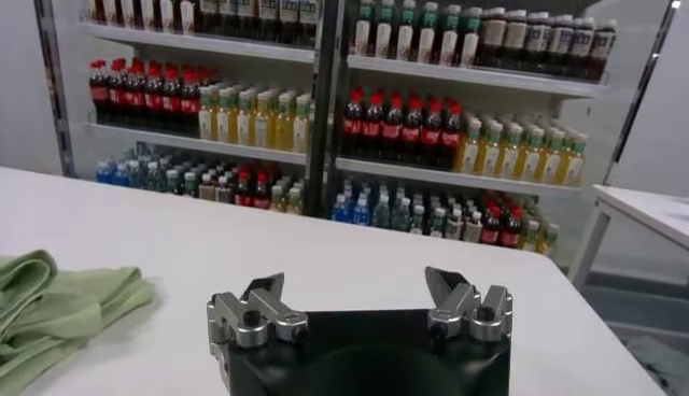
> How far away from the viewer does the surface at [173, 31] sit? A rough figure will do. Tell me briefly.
Around 127cm.
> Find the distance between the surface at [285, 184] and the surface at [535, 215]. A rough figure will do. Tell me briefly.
Best guess: 101cm.
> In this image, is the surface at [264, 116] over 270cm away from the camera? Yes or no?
No
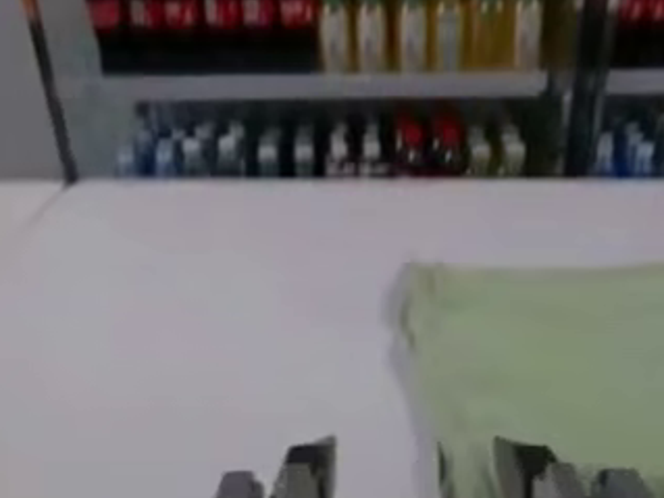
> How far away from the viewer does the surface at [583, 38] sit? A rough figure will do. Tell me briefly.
Around 118cm.
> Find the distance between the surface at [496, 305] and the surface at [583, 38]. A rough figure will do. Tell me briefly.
Best guess: 86cm.
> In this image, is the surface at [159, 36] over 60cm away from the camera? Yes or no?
Yes
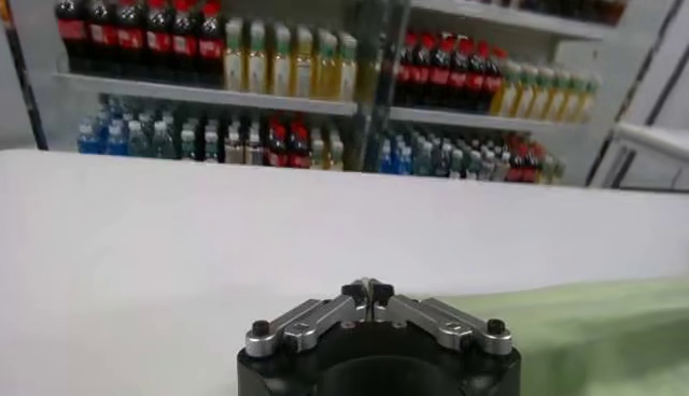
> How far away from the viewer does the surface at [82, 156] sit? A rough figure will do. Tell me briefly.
Around 46cm.
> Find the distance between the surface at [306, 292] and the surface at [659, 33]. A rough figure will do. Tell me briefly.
Best guess: 157cm.
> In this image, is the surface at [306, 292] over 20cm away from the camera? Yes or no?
Yes
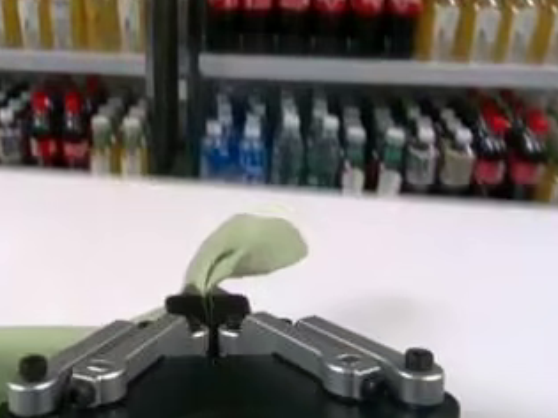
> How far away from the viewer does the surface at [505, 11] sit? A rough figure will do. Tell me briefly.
Around 117cm.
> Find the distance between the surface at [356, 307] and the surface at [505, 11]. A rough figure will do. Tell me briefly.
Best guess: 96cm.
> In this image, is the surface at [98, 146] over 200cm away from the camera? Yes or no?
No
